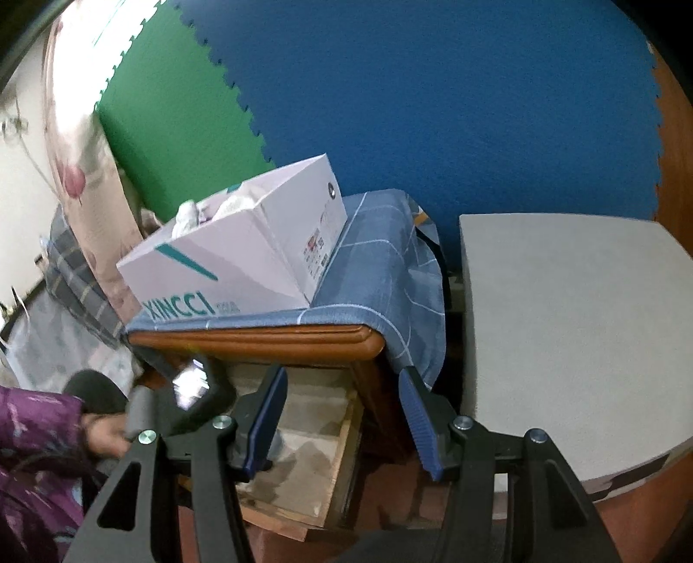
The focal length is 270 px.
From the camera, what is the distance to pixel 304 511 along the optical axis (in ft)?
0.932

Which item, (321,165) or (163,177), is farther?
(163,177)

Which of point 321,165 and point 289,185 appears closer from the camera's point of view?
point 289,185

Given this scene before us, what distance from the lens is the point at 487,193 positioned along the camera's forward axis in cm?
46.3

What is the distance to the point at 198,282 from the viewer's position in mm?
268

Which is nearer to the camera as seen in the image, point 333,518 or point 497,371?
point 497,371

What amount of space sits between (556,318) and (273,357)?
28.3 cm

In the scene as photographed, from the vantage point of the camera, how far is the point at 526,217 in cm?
34.1

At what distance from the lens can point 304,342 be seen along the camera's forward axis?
0.240 meters

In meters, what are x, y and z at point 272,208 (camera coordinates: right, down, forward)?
(-0.061, -0.079, 0.218)

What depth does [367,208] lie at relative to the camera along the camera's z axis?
0.444 m

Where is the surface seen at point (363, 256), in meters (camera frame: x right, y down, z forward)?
(0.025, -0.050, 0.313)

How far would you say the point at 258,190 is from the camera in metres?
0.420

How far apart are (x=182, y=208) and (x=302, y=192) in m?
0.208

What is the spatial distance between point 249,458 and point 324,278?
24.1cm

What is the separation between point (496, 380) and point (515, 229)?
262 millimetres

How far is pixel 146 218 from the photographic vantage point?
0.786 meters
